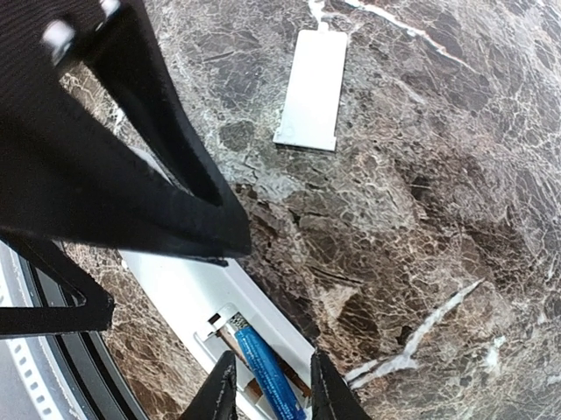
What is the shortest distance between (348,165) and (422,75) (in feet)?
0.189

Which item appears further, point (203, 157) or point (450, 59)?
point (450, 59)

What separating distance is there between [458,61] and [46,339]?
0.297 metres

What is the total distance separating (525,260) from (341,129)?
10.2cm

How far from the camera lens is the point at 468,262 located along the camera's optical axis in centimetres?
10.5

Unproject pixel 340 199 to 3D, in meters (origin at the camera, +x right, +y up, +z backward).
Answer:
(0.028, 0.005, -0.121)

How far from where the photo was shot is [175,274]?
111 millimetres

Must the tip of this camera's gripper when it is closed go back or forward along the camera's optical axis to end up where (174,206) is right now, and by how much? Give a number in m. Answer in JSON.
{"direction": "back", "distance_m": 0.041}

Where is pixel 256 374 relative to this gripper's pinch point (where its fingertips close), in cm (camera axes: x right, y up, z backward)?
(-0.6, -0.8, -0.5)

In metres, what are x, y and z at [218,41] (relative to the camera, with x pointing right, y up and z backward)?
(-0.029, 0.093, -0.145)

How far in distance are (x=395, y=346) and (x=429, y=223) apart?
0.172 ft

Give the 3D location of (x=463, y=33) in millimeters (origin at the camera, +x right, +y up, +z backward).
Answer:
(97, 90, -113)

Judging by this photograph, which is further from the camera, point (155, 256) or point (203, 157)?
point (155, 256)

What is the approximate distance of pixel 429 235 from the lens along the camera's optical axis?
0.362ft

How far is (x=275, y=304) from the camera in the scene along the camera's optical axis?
0.401 ft

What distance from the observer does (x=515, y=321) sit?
9.5cm

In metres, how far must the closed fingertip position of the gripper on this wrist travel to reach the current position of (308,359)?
0.017

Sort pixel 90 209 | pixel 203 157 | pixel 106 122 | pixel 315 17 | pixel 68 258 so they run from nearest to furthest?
pixel 90 209
pixel 203 157
pixel 68 258
pixel 315 17
pixel 106 122

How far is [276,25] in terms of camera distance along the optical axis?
0.137 m

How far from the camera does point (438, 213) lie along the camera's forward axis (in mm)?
110

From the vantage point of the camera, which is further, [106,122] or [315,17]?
[106,122]

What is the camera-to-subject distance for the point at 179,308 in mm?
109

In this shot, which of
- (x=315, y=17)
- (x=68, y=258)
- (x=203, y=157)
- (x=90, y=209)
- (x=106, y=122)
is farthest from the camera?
(x=106, y=122)

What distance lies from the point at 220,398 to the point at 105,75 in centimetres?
8.6

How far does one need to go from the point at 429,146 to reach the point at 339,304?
7.6 centimetres

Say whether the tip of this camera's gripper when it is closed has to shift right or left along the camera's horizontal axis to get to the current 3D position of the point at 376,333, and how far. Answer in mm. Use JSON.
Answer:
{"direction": "right", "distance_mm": 42}

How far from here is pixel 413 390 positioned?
0.103 meters
